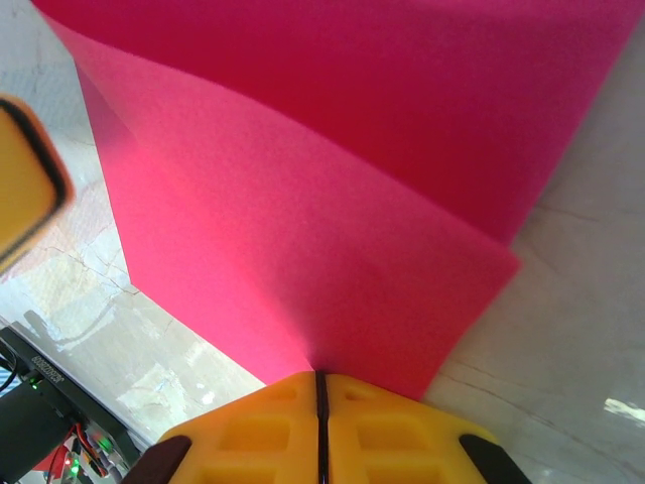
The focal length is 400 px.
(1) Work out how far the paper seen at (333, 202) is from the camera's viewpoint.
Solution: 62 millimeters or so.
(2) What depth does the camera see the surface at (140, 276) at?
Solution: The surface at (140, 276) sits about 125 millimeters away.
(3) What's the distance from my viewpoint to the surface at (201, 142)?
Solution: It's roughly 74 millimeters from the lens.
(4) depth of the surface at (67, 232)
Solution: It's about 145 millimeters away.
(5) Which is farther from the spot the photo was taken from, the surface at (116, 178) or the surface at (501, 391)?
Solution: The more distant is the surface at (116, 178).
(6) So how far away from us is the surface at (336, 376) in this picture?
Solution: Roughly 85 millimeters.
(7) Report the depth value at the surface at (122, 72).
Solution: It's about 77 millimeters away.
